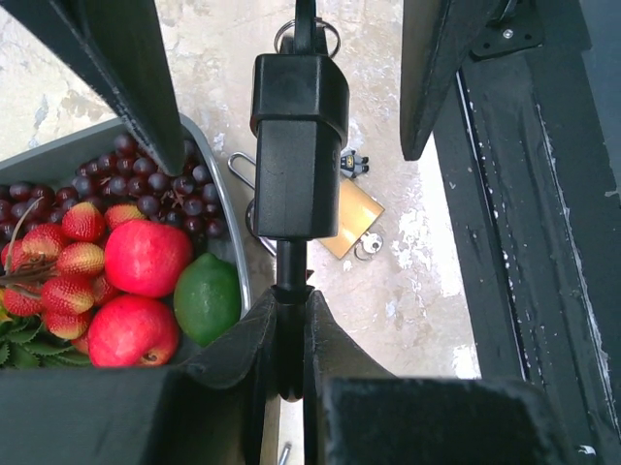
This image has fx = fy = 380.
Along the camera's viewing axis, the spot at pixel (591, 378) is 13 in out.
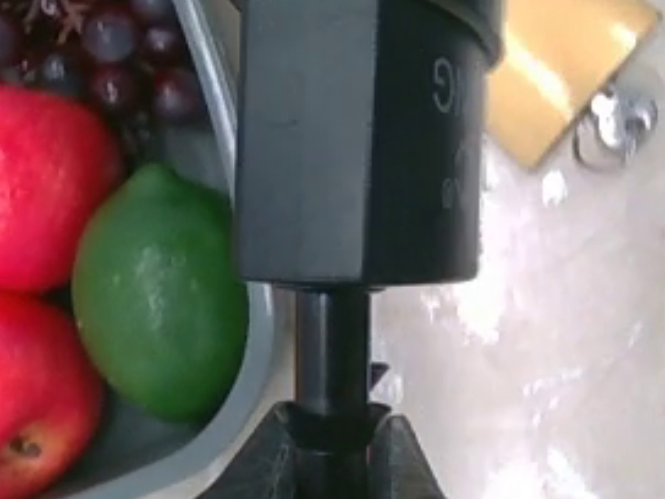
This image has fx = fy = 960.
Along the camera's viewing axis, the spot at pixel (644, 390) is 12 in out.
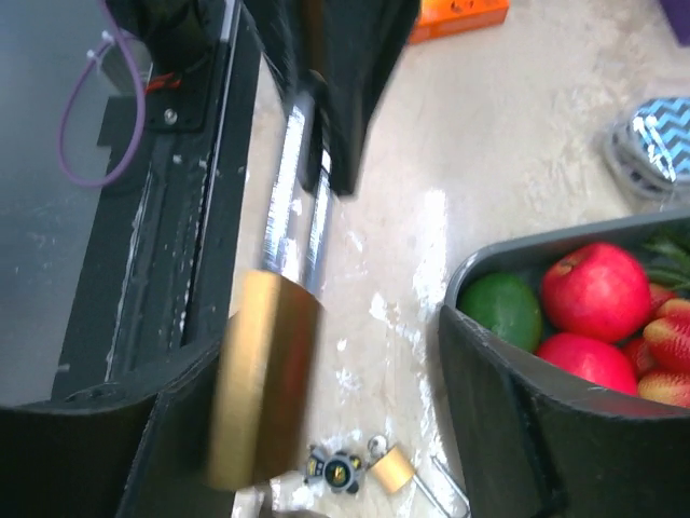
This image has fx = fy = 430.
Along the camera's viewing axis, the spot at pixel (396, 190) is 17 in out.
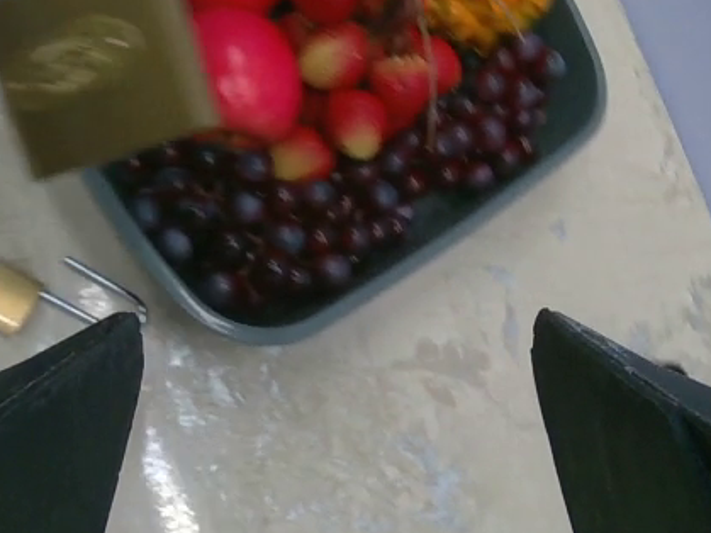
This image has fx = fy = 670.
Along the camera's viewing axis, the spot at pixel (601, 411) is 4 in out.
